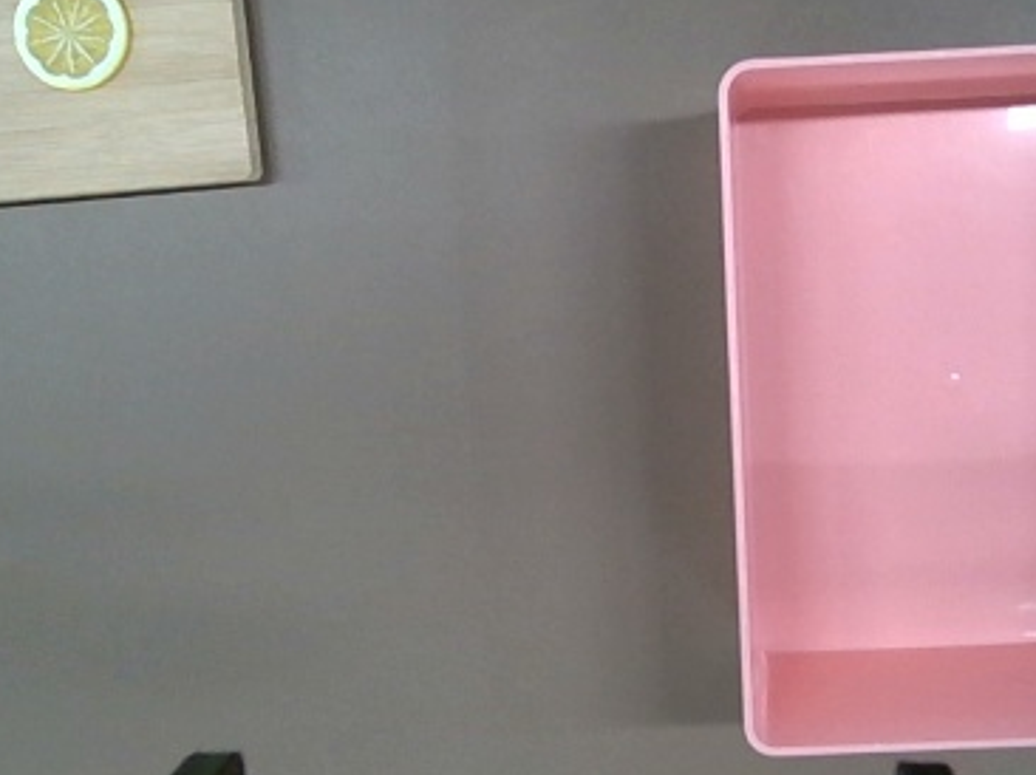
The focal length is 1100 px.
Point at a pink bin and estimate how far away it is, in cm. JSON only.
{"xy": [1000, 253], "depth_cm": 57.9}
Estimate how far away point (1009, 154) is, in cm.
57.1
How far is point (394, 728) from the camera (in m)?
0.632
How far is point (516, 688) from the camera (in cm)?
62.5
